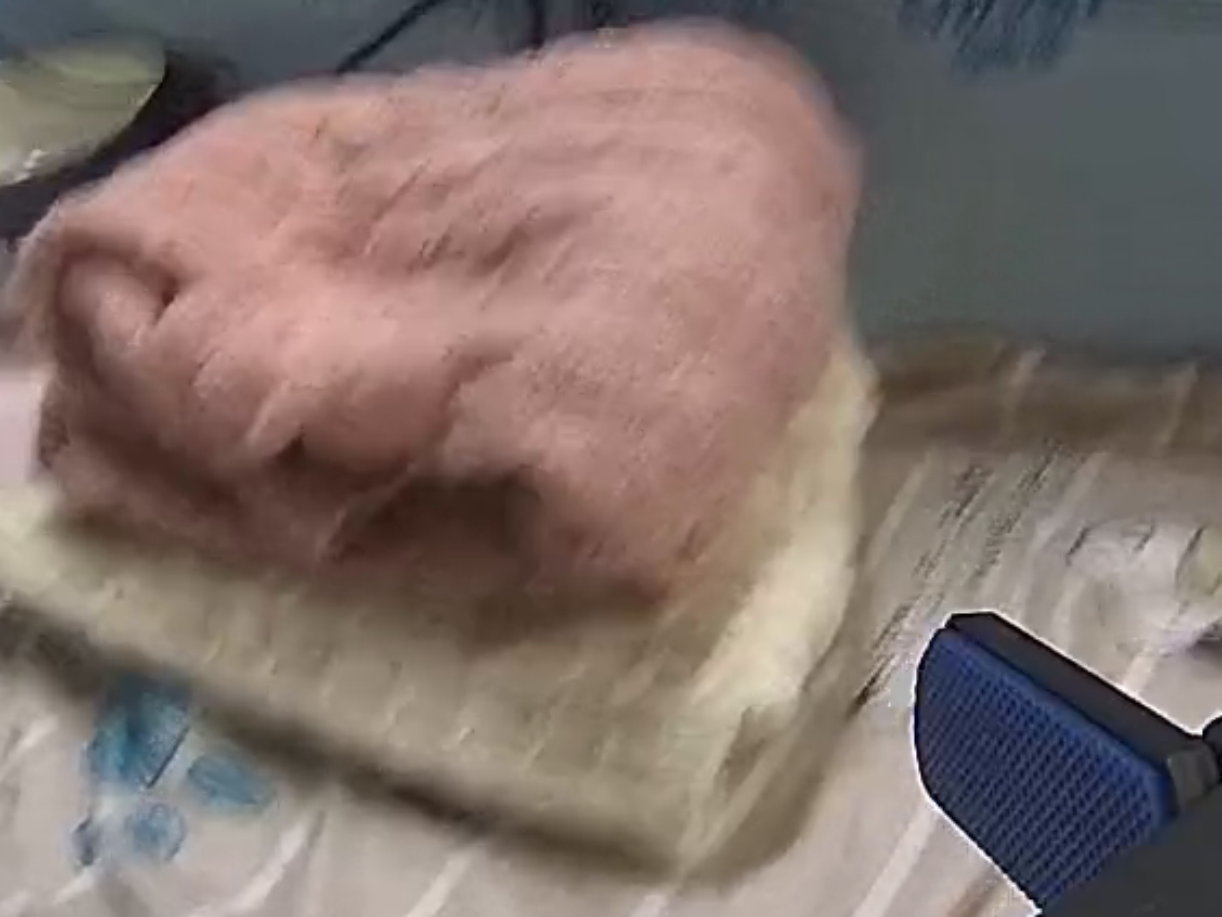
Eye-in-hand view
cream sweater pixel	<443, 666>
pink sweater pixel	<464, 293>
